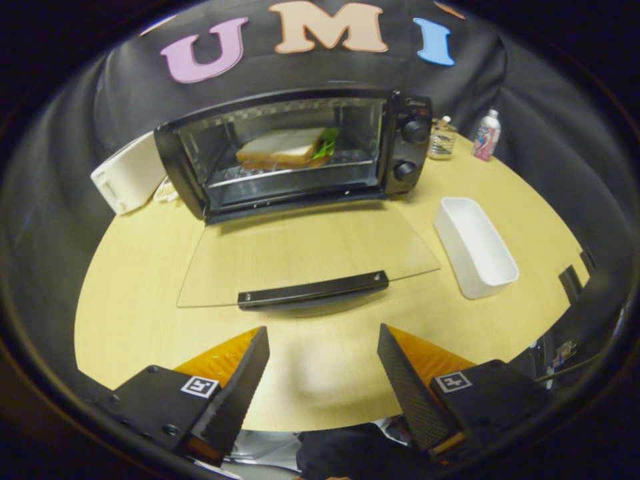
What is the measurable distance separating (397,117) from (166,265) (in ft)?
1.26

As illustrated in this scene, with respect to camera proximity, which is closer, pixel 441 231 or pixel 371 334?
pixel 371 334

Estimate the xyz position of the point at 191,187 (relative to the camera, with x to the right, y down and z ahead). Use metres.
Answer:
(-0.160, -0.077, 0.232)

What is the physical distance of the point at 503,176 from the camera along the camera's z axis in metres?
0.40

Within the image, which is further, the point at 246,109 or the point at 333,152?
the point at 333,152

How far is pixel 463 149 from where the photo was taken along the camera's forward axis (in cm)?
50.2

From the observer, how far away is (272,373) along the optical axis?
0.17 meters

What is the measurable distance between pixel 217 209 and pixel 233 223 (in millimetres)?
41

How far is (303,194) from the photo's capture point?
0.29 m

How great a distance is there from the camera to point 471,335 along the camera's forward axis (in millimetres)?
172

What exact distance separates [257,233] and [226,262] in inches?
2.48

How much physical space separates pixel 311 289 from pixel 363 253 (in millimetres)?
101

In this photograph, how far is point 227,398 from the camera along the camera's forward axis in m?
0.06

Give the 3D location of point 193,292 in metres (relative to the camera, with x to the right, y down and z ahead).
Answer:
(-0.158, 0.073, 0.233)

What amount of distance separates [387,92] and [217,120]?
0.19 m

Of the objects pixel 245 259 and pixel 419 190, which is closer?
pixel 245 259

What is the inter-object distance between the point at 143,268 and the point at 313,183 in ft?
1.01

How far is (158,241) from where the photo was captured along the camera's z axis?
0.30m

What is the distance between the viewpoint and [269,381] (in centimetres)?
15.8

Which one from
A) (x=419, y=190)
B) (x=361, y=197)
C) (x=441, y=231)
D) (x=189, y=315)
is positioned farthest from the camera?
(x=419, y=190)

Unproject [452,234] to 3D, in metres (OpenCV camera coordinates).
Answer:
(0.162, -0.010, 0.233)

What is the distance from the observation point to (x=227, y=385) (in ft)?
0.22

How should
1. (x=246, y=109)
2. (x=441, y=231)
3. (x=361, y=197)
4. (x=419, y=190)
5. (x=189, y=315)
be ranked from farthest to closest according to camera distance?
1. (x=419, y=190)
2. (x=361, y=197)
3. (x=441, y=231)
4. (x=189, y=315)
5. (x=246, y=109)
